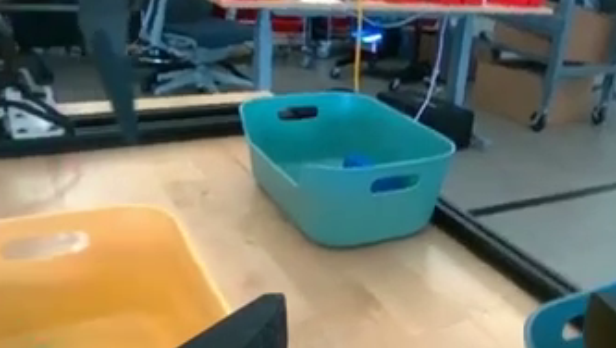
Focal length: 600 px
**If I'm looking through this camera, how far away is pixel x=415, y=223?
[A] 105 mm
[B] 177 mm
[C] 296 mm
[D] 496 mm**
[D]

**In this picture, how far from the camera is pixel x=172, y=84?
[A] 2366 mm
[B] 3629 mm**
[B]

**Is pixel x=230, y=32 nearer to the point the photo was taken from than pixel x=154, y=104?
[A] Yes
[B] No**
[B]

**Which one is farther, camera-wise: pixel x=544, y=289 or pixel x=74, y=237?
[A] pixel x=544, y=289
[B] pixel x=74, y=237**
[A]

